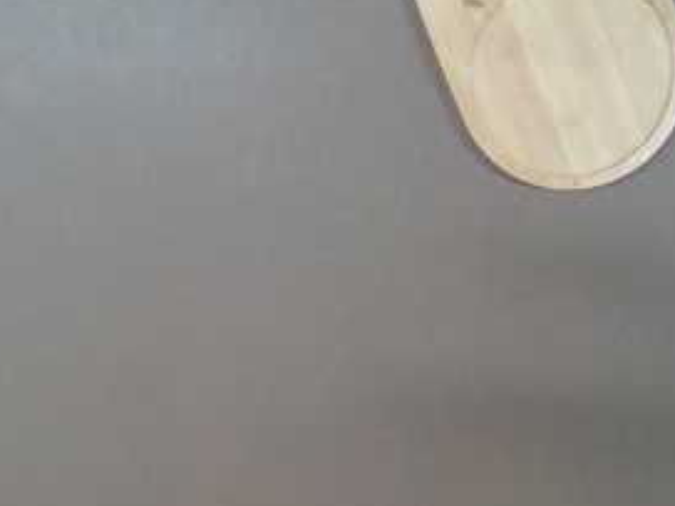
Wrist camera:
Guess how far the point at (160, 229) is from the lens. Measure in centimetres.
60.2 cm
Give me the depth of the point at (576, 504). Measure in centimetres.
62.2 cm
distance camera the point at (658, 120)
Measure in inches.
22.8 in
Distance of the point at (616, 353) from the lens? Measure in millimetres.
608 mm
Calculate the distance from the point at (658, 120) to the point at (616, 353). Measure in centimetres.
14.6 cm
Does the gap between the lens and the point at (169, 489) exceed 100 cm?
no
